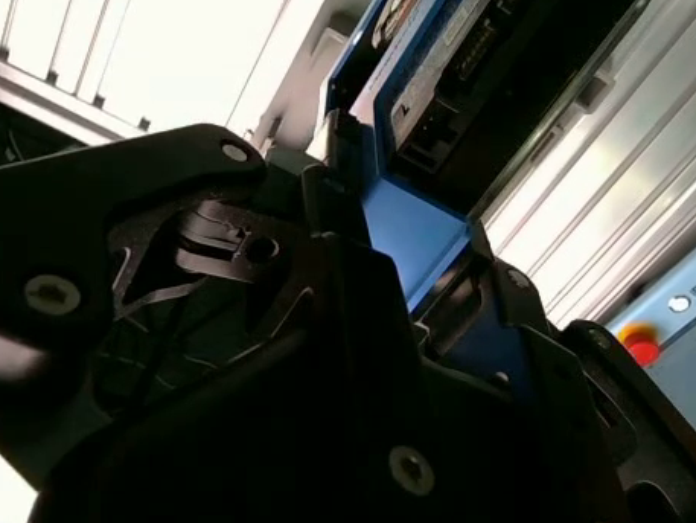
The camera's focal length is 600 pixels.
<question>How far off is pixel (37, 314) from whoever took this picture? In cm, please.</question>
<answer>Looks like 6.6 centimeters.</answer>
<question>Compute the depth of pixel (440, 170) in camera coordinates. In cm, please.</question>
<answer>13.5 centimeters, roughly.</answer>
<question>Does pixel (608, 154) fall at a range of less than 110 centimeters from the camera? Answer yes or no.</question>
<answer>Yes.</answer>
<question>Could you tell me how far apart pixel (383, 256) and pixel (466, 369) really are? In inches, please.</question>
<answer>It's about 1.2 inches.</answer>
